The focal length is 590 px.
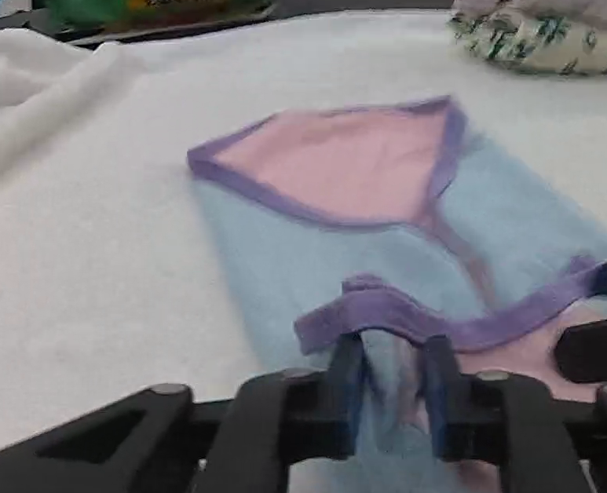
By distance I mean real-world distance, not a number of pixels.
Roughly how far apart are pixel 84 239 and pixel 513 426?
0.796 ft

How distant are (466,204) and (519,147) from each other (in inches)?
3.49

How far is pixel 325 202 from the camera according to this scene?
289mm

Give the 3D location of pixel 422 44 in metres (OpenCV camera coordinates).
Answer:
(0.112, -0.196, 0.536)

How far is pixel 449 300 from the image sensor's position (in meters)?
0.213

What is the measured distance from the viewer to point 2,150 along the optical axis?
345mm

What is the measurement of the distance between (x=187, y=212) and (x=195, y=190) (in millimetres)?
22

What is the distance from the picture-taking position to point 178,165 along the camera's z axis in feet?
1.116

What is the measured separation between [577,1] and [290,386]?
0.454 metres

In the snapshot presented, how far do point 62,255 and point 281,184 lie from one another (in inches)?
4.65

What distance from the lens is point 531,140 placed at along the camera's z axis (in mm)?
349

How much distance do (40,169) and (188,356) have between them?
0.676 feet

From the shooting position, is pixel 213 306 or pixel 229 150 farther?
pixel 229 150

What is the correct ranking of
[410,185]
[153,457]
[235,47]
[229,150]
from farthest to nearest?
[235,47] > [229,150] > [410,185] > [153,457]

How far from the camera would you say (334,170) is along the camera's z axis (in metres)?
0.316

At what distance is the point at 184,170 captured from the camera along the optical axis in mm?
332

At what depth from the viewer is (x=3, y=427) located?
0.587 feet

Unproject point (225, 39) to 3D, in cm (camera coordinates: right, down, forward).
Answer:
(-8.1, -20.2, 55.1)

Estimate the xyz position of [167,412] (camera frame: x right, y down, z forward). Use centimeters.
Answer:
(-2.2, 2.6, 8.8)

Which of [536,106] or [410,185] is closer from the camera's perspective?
[410,185]

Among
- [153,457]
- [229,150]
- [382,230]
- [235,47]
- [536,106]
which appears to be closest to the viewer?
[153,457]

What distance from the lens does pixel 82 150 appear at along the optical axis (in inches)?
14.42

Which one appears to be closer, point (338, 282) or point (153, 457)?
point (153, 457)
